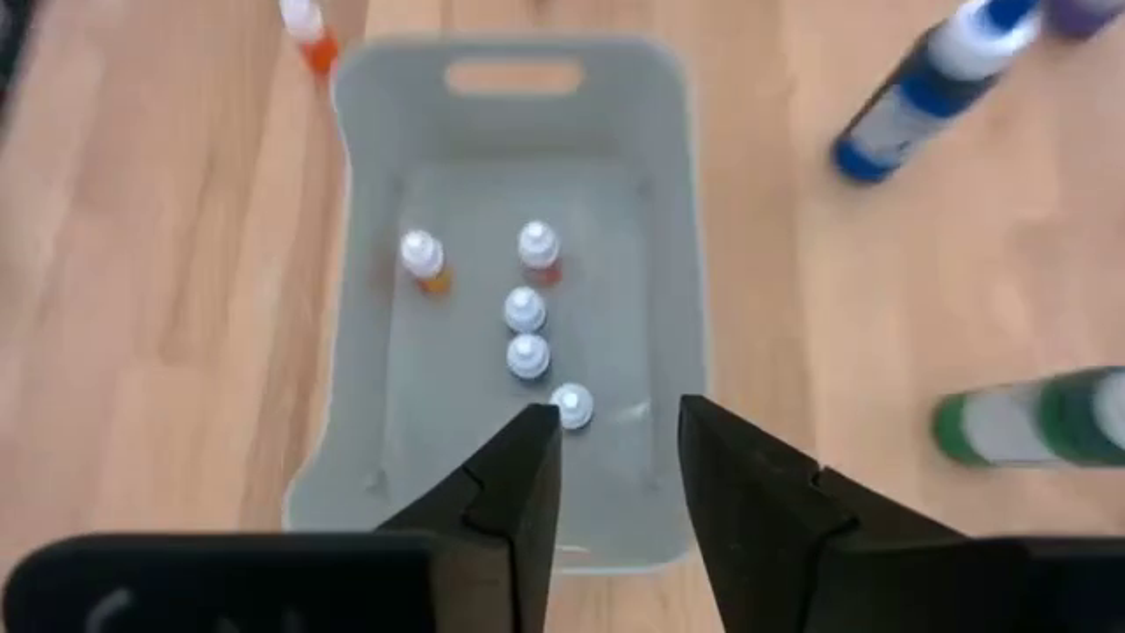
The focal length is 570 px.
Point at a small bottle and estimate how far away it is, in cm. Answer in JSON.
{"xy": [419, 248], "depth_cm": 24.4}
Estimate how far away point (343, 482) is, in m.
0.205
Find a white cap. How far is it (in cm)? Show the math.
Position in the image: (572, 398)
Opposite edges: (564, 386), (585, 427)
Size in pixels = √((585 - 564)² + (427 - 386)²) = 46 px
True size ≈ 2.1 cm
Depth = focal length × true size / size in pixels = 570 × 2.1 / 46 = 26.0 cm
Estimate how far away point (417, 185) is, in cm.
28.6
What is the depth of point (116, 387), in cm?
26.2
